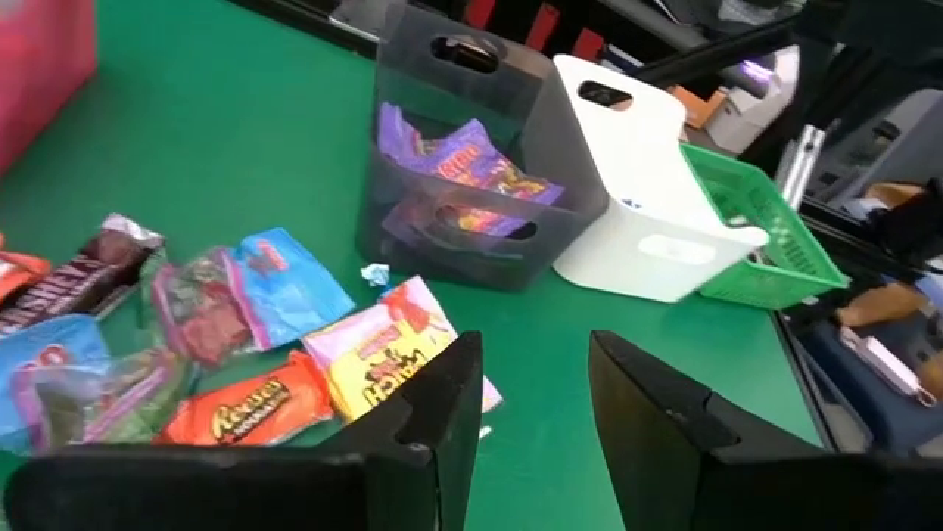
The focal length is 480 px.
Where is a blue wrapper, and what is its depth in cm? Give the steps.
Pixel: (292, 300)
Opposite edges: (239, 304), (322, 265)
Span in the image = sqrt((322 - 239)**2 + (304 - 265)**2) = 92 px
Physical span ~ 4.5 cm
Depth = focal length * physical span / span in the image = 480 * 4.5 / 92 = 23.5 cm
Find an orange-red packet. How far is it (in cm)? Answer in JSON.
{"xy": [254, 413], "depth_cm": 19.4}
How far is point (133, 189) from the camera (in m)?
0.260
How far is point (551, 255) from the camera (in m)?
0.291
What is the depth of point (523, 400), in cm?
26.9
